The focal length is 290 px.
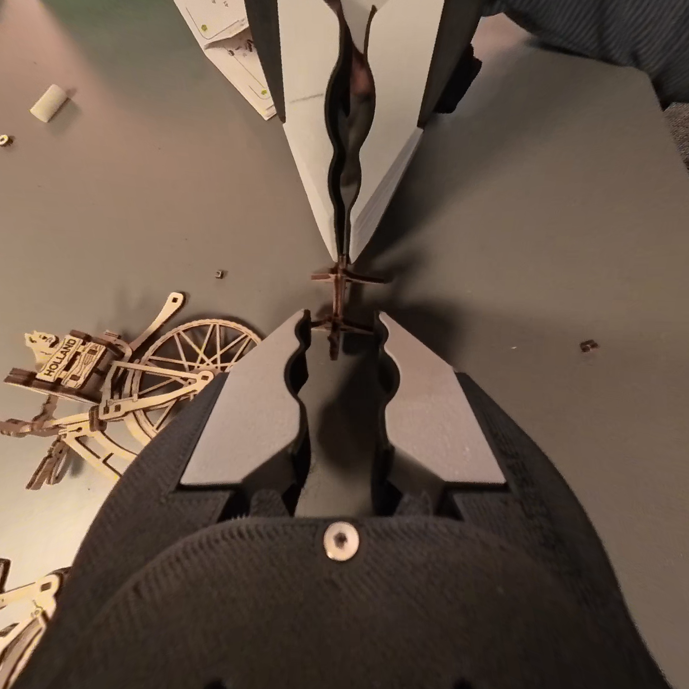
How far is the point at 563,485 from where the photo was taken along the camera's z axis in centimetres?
6.3

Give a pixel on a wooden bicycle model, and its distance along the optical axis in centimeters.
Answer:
[112,376], 13.6 centimeters

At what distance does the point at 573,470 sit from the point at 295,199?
203 mm

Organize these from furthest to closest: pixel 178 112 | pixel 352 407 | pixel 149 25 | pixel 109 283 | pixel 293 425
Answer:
1. pixel 149 25
2. pixel 178 112
3. pixel 109 283
4. pixel 352 407
5. pixel 293 425

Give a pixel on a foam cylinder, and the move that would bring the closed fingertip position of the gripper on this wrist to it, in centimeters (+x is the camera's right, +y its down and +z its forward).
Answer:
[48,102], offset (-21.8, -16.2, 6.0)

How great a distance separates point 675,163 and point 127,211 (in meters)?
0.325

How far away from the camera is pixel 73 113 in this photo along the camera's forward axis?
0.217 meters

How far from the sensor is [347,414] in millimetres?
145

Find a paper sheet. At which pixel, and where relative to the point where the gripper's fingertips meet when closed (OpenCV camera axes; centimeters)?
(231,56), offset (-8.2, -19.2, 5.6)

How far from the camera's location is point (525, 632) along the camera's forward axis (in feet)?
0.134

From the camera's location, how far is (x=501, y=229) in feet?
0.525

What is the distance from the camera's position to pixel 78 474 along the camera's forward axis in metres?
0.150

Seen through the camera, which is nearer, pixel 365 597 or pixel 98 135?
pixel 365 597

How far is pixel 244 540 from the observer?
0.164 ft

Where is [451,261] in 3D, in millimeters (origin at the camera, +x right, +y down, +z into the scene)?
(59, -45, 159)

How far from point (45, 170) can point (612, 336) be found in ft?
1.214

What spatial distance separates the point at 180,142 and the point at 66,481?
0.219 meters

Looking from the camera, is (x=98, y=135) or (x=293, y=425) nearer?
(x=293, y=425)

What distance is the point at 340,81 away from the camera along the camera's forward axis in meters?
0.122

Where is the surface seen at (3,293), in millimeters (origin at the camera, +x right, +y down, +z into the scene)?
(-217, -32, 184)
